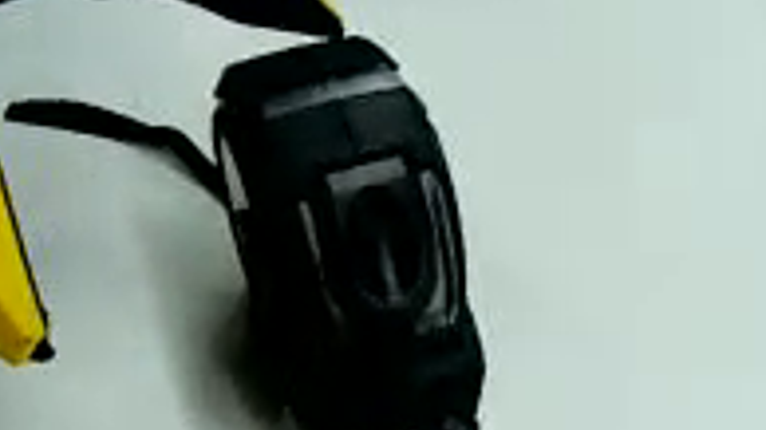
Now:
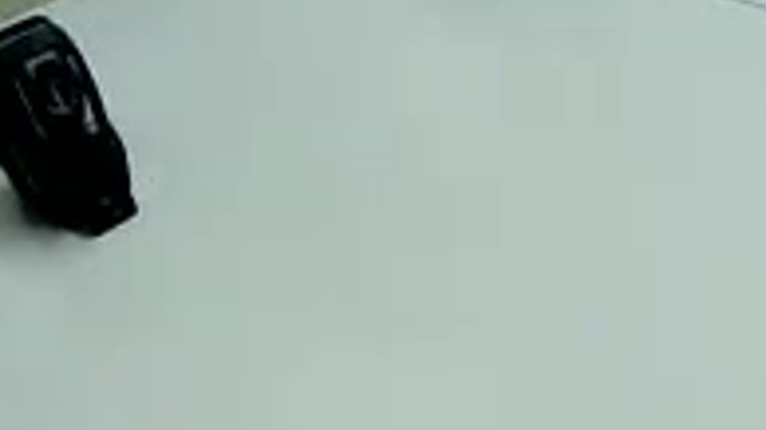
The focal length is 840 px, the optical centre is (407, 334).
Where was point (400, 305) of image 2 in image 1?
out of view
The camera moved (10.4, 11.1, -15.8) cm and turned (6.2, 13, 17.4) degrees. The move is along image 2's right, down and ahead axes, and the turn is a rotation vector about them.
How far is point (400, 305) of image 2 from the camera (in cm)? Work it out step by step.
Match in image 1: out of view, so can't triangulate
Depth ≈ 29.9 cm
